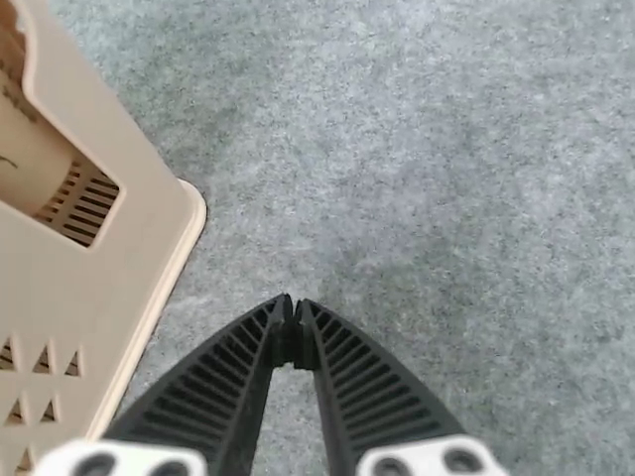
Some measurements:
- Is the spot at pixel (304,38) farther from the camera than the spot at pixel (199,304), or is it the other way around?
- The spot at pixel (304,38)
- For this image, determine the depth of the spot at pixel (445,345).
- 17.3 cm
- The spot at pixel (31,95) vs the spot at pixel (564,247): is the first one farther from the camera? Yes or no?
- No
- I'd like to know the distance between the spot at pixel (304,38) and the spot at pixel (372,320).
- 15.1 cm
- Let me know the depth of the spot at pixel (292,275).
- 18.8 cm
